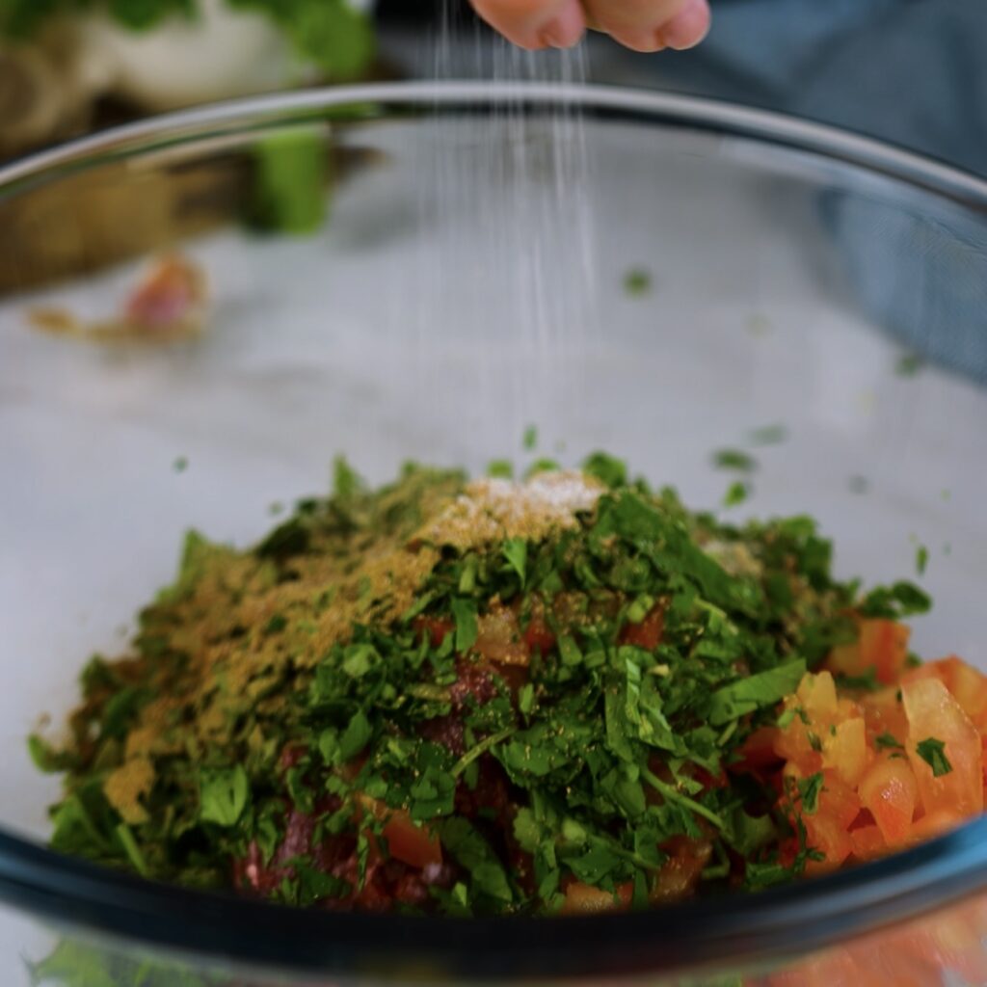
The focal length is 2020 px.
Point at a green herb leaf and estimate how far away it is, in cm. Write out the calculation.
Location: (755, 692)
Edges: (709, 713), (805, 668)
Apparent size = √((805 - 709)² + (713 - 668)²) = 106 px
Physical size ≈ 1.8 cm
Depth = focal length · physical size / apparent size = 2020 · 1.8 / 106 = 34.3 cm
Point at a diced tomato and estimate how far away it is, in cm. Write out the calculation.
Location: (891, 798)
Edges: (886, 758), (896, 847)
Apparent size = √((896 - 886)² + (847 - 758)²) = 90 px
Physical size ≈ 1.5 cm
Depth = focal length · physical size / apparent size = 2020 · 1.5 / 90 = 33.7 cm
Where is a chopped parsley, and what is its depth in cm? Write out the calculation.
Location: (465, 700)
Edges: (30, 748), (920, 603)
Apparent size = √((920 - 30)² + (748 - 603)²) = 902 px
Physical size ≈ 15.9 cm
Depth = focal length · physical size / apparent size = 2020 · 15.9 / 902 = 35.6 cm
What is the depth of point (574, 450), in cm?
46.6
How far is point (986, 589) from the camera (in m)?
0.390
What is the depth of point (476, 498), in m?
0.384
